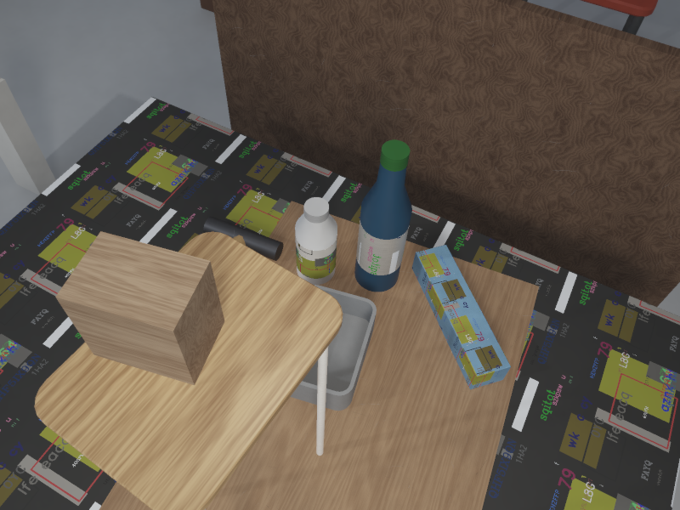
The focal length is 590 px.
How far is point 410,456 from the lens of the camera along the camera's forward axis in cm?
66.3

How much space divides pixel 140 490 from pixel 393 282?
48.9 cm

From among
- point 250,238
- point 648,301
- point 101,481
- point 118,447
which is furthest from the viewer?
point 648,301

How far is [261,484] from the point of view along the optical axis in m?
0.639

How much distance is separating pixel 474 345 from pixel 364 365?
0.135m

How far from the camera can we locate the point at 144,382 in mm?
384

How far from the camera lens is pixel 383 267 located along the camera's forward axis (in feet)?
2.435

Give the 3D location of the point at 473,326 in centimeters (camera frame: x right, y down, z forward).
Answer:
(16.3, 8.7, 71.9)

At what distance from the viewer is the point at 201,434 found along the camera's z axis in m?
0.365

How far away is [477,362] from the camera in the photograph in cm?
69.1

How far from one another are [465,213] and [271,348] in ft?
2.662

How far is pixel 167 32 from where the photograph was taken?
227.5 cm

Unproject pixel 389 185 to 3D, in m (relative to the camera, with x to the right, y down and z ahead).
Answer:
(0.054, -0.075, 0.643)

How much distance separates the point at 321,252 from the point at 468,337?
0.207 meters

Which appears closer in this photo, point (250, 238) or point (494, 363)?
point (494, 363)

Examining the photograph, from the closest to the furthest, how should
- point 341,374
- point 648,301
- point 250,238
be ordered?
1. point 341,374
2. point 250,238
3. point 648,301

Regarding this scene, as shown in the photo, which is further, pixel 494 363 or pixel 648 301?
pixel 648 301

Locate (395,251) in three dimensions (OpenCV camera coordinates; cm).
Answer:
(6.8, -0.5, 72.1)

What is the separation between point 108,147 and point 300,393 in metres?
0.521

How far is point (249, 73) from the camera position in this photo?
1155 millimetres

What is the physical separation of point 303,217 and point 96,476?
36.8cm

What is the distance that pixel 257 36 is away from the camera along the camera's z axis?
42.35 inches
